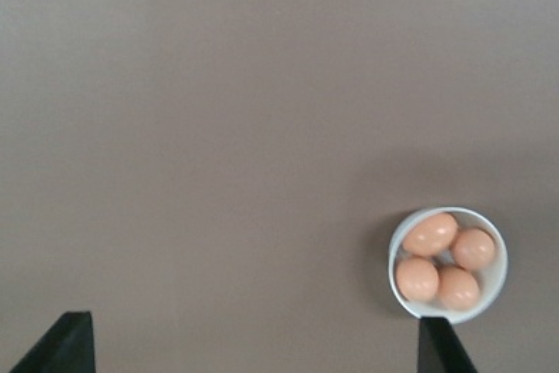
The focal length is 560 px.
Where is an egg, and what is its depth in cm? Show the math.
Position in the image: (432, 235)
Edge pixels: (409, 251), (455, 220)
Apparent span = √((455 − 409)² + (251 − 220)²) = 55 px
True span ≈ 5.5 cm
Distance = focal length × true span ÷ apparent span = 560 × 5.5 ÷ 55 = 56.0 cm
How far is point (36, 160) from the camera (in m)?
0.538
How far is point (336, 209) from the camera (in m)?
0.569
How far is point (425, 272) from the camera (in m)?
0.536
